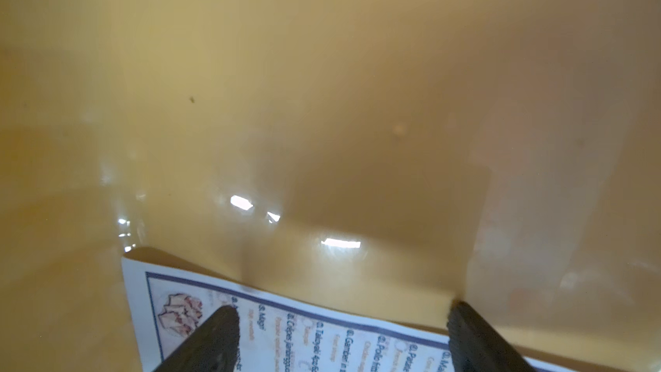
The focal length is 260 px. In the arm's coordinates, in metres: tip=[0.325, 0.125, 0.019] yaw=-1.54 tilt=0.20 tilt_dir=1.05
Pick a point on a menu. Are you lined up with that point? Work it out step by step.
Menu: at (323, 362)
Going straight down, the gripper lands at: (346, 312)
Offset right in the image ≈ -0.010 m
Offset up in the image ≈ -0.027 m
Image right, in the arm's axes = (cos(yaw), sin(yaw)) = (cos(-1.54), sin(-1.54)) = (0.031, -1.000)
Image up, in the arm's axes = (-sin(yaw), cos(yaw)) = (1.000, 0.031)
Move = offset right × image right + offset up × image up = -0.010 × (0.031, -1.000) + (-0.027) × (1.000, 0.031) = (-0.027, 0.009) m
New position = tip + move = (0.325, 0.125) + (-0.027, 0.009) = (0.298, 0.134) m
Distance to move = √((-0.027)² + 0.009²) = 0.028 m
Lined up (within 0.02 m)? 0.028 ≥ 0.02, so no
